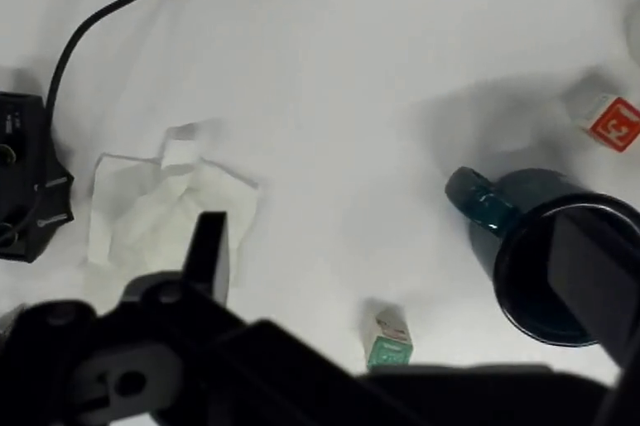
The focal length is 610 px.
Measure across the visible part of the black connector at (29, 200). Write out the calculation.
True span ≈ 13.8 cm
Edge pixels: (26, 94), (32, 261)
Apparent span = sqrt((32 - 26)^2 + (261 - 94)^2) = 167 px
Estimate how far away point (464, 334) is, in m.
0.50
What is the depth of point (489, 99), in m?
0.46
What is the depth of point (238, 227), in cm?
49.1
